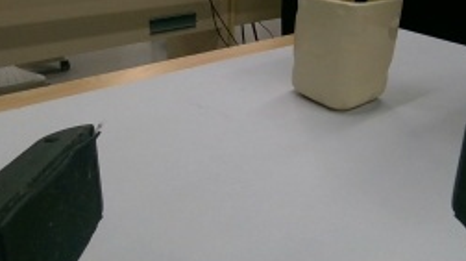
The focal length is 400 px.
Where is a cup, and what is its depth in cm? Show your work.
Location: (346, 30)
Edges: (294, 40), (393, 54)
Apparent size = √((393 - 294)² + (54 - 40)²) = 100 px
Actual size ≈ 9.9 cm
Distance from the camera = focal length · actual size / apparent size = 400 · 9.9 / 100 = 39.6 cm
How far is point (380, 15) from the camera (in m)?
0.366
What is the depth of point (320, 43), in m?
0.384
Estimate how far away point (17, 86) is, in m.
1.752
